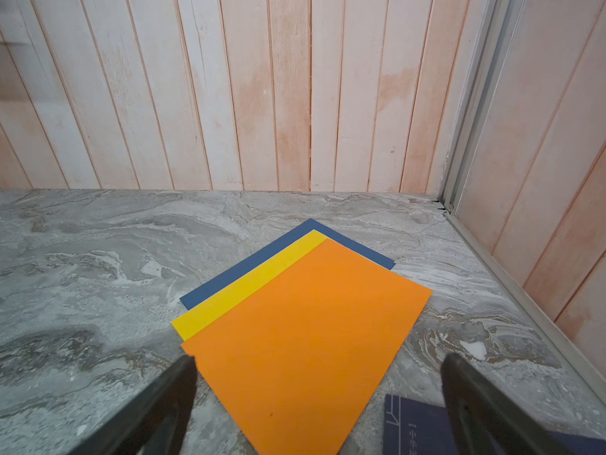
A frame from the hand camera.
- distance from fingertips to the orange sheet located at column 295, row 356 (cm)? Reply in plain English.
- About 14.3 cm.
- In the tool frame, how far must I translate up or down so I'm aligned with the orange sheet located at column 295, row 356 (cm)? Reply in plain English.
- Move 10.9 cm down.
